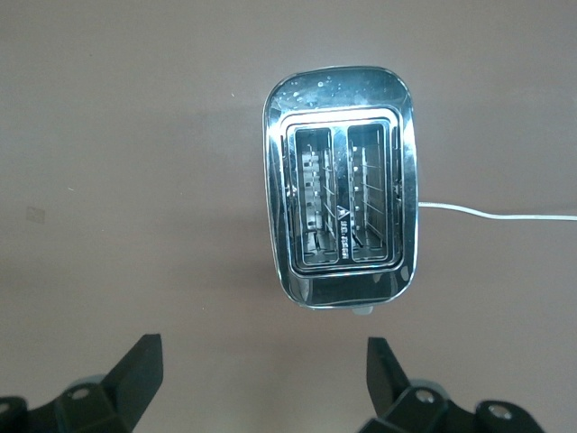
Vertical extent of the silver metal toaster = 18.6 cm.
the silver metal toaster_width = 15.5 cm.
